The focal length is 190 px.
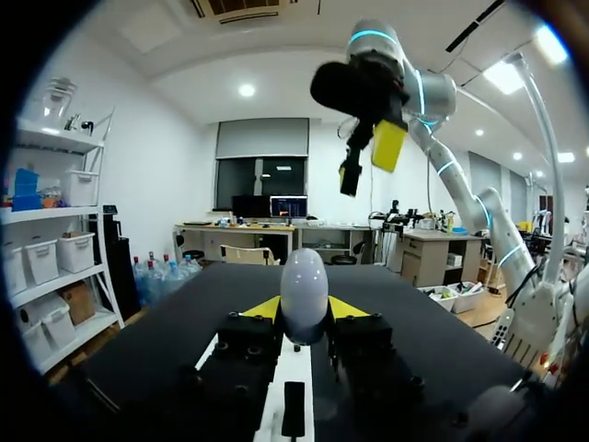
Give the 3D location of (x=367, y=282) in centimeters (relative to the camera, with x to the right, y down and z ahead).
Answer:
(19.6, 17.5, 55.1)

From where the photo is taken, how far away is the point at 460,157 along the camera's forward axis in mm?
2839

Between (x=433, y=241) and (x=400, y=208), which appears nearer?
(x=433, y=241)

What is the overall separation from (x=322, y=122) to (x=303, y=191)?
123.2 cm

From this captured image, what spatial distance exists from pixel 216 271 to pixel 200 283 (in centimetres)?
12.2

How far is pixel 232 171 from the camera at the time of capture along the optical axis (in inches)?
123.64

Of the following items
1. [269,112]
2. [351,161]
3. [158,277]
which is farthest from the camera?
[269,112]

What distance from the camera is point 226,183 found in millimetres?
3149

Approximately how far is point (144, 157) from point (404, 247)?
3140mm

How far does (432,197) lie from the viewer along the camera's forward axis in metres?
2.814

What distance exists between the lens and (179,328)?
0.864ft

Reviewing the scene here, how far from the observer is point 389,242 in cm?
240.5

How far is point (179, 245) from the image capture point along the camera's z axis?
2.081 metres

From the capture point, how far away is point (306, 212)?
2.695 m

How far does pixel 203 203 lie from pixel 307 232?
185.6 cm

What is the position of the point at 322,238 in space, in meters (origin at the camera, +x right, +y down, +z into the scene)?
(0.278, 0.190, 2.813)

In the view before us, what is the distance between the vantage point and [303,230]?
108.04 inches

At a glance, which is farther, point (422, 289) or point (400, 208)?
point (400, 208)

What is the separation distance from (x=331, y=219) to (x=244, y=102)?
7.304 ft

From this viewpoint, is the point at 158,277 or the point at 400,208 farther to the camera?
the point at 400,208

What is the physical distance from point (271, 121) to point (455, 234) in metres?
3.212

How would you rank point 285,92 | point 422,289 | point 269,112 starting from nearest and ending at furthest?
point 422,289 < point 285,92 < point 269,112

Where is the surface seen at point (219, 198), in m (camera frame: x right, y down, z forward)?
(-1.472, -0.465, 3.157)
